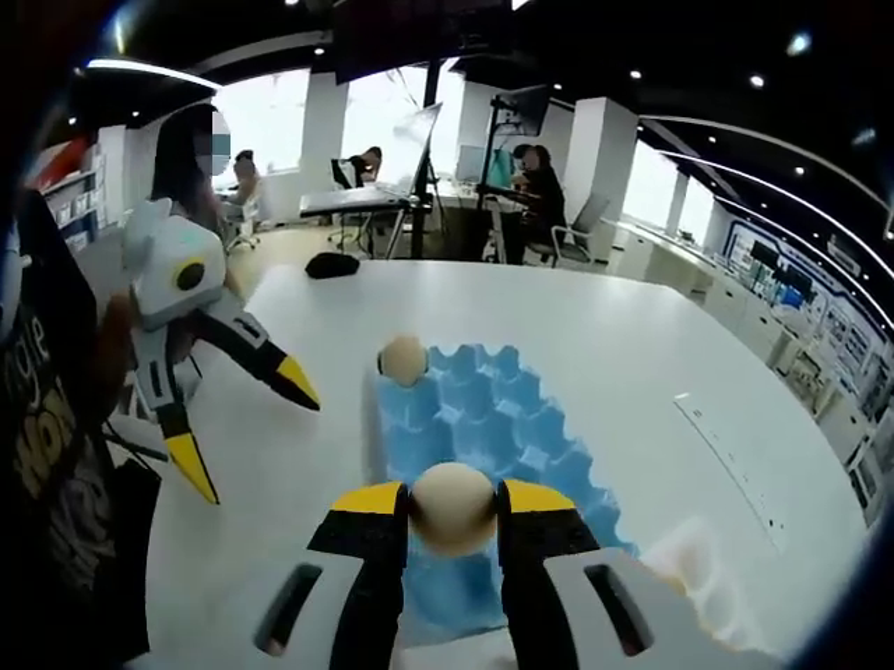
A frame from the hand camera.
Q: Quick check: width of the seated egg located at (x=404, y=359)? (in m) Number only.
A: 0.043
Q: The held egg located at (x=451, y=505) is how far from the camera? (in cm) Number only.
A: 10.0
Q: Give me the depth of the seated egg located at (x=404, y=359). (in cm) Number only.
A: 24.3
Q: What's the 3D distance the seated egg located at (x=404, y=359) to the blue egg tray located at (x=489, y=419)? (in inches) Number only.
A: 3.4
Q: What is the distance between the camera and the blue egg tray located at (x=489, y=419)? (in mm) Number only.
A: 214
